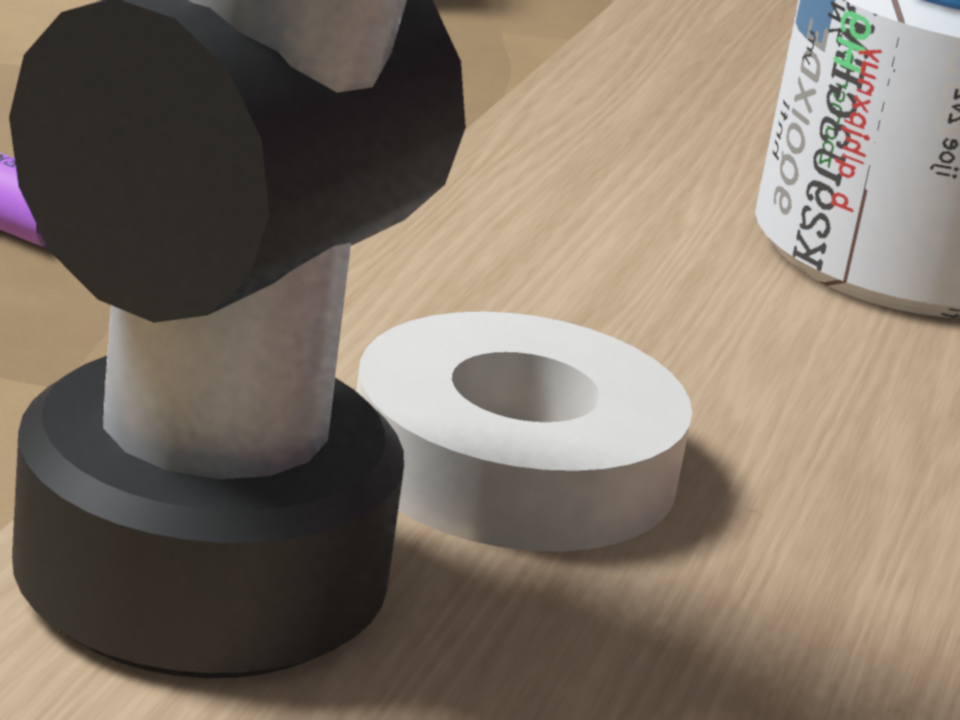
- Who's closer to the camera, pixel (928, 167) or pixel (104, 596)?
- Pixel (104, 596)
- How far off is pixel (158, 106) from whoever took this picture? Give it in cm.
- 36cm
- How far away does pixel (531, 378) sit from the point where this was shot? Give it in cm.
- 50cm
